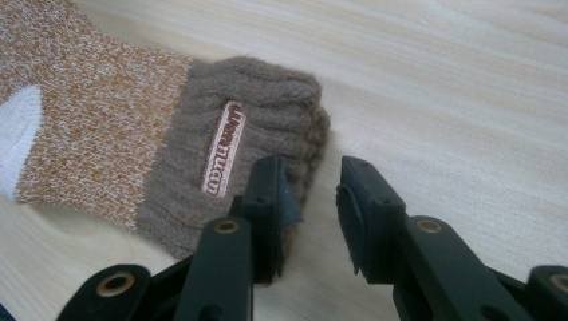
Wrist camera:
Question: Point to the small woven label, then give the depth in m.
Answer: (224, 146), 0.116 m

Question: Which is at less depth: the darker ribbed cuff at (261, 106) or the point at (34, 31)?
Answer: The darker ribbed cuff at (261, 106)

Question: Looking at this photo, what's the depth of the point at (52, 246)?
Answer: 0.177 m

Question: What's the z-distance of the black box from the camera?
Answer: This photo doesn't show any black box.

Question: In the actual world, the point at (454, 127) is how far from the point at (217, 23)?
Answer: 0.148 m

